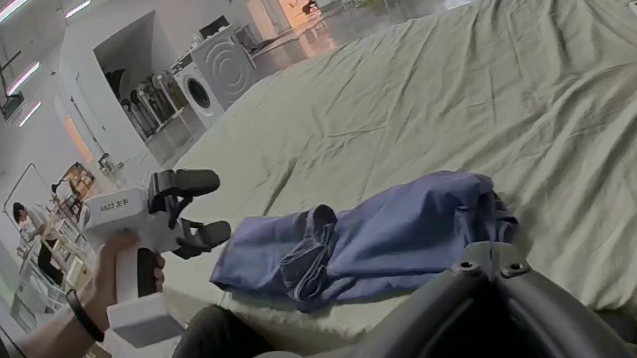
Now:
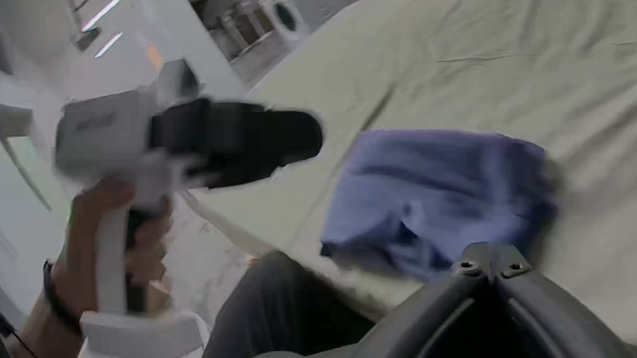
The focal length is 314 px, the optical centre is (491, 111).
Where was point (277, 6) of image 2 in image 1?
[189, 81]
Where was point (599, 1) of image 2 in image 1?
[462, 68]
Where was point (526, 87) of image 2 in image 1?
[394, 152]
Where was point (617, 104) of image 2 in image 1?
[462, 157]
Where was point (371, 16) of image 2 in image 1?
[277, 94]
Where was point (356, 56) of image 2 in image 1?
[264, 134]
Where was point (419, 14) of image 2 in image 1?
[317, 91]
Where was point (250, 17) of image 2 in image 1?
[164, 92]
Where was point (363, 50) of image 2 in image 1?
[270, 128]
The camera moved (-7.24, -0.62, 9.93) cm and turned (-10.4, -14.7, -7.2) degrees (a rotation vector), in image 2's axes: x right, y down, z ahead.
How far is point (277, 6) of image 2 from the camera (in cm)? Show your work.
In image 1: (189, 81)
Lens distortion: too large to triangulate
Estimated depth ≈ 243.9 cm
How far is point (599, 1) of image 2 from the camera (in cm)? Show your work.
In image 1: (462, 68)
Lens distortion: too large to triangulate
Estimated depth ≈ 53.6 cm
